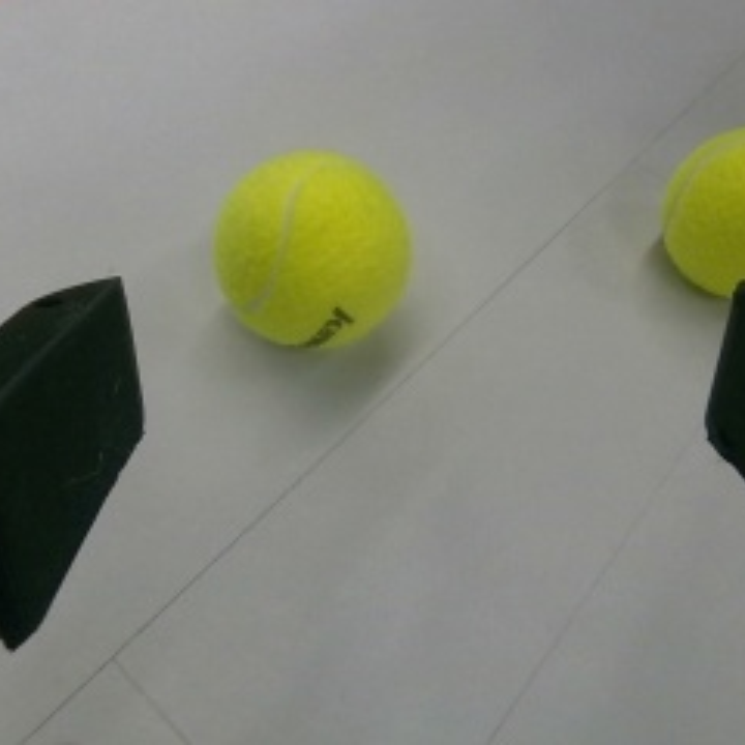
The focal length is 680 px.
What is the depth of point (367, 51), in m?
0.354
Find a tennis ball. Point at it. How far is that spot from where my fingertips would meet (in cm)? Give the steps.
Where the fingertips would meet: pixel (411, 343), depth ≈ 10.8 cm
Tennis ball: pixel (311, 240), depth ≈ 20.0 cm
Forward = object depth - fingertip depth = 20.0 - 10.8 = 9.2 cm
Right of the fingertips ≈ -2.5 cm
Down from the fingertips ≈ -3.5 cm
Distance = sqrt(forward^2 + right^2 + down^2) = sqrt(9.2^2 + (-2.5)^2 + (-3.5)^2) = 10.2 cm
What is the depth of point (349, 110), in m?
0.326
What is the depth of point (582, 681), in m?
0.197
